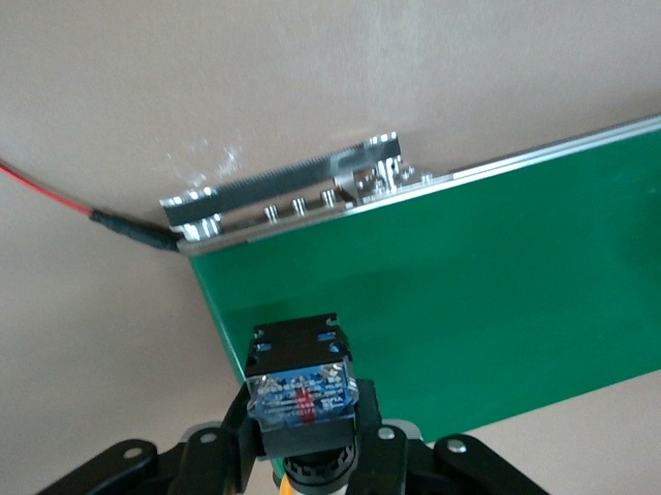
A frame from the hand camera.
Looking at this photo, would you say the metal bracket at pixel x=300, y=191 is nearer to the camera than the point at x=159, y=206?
yep
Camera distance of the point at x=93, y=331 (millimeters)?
approximately 260 mm
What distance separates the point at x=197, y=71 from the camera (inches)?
approximately 8.8 in
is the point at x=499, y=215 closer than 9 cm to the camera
nope
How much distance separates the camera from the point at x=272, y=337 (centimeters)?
approximately 14.9 cm
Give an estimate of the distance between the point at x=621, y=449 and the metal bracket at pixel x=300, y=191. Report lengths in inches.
approximately 15.2 in
